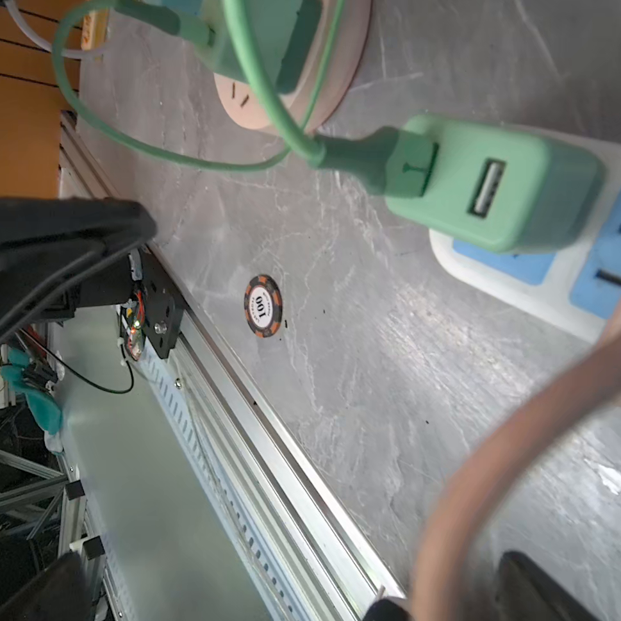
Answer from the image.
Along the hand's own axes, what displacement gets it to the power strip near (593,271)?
0.091 m right; 0.044 m up; 0.057 m forward
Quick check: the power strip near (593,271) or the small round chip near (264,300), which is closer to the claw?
the power strip
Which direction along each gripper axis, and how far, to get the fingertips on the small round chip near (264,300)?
0.015 m left; 0.030 m down; 0.208 m forward
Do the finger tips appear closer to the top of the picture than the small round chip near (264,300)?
no
